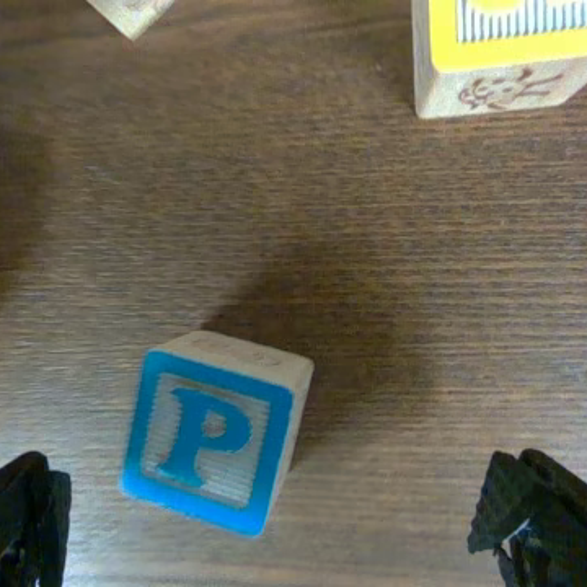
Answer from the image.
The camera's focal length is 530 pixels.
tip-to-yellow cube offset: right by 0.046 metres; up by 0.071 metres; forward by 0.029 metres
